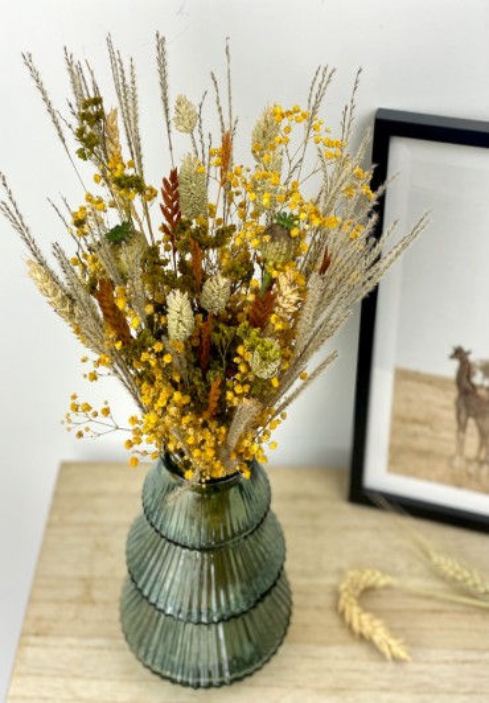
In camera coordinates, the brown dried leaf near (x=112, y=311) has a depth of 927 millimetres.
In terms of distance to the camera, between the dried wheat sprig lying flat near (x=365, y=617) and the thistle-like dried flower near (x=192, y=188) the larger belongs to the dried wheat sprig lying flat.
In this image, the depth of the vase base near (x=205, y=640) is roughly 1071 millimetres.
